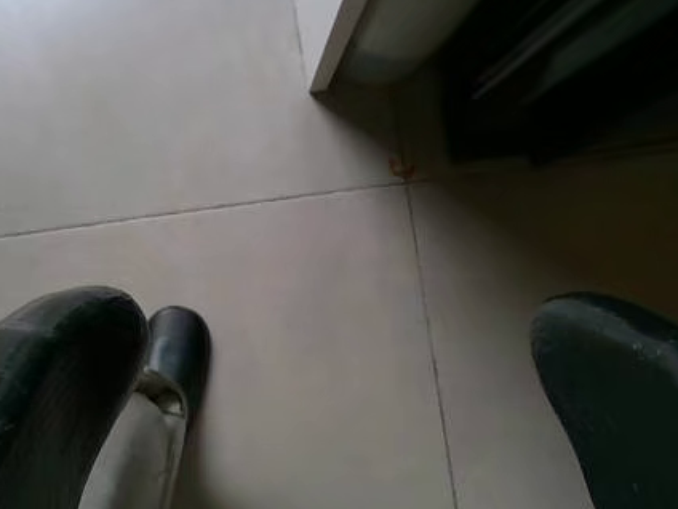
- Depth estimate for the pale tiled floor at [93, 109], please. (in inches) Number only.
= 25.3
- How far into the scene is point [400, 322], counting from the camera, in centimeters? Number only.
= 66.7
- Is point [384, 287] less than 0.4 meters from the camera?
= No
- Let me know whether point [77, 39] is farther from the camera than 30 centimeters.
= Yes
